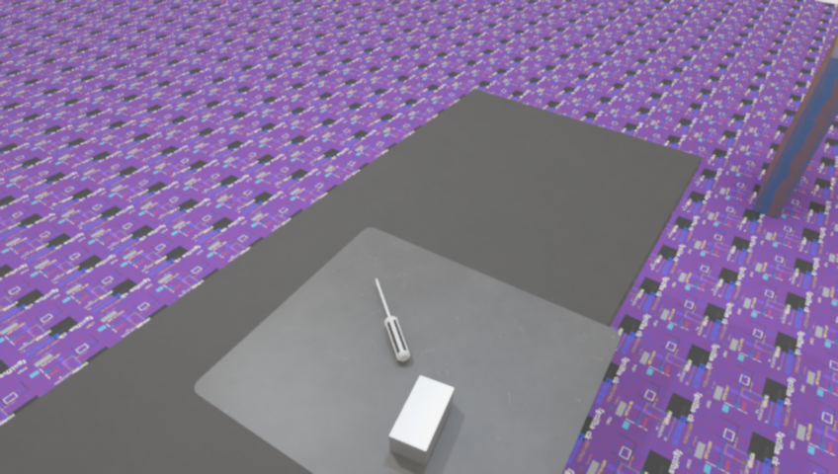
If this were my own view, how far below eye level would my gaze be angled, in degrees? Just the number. 41
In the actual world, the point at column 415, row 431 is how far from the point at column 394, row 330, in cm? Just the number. 16.0
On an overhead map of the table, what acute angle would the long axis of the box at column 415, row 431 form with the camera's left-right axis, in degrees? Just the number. 66
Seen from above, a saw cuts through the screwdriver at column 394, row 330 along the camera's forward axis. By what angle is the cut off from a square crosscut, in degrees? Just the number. 73
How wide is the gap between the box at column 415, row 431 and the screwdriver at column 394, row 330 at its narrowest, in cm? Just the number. 4.7
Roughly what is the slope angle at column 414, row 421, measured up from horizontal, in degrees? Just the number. 0
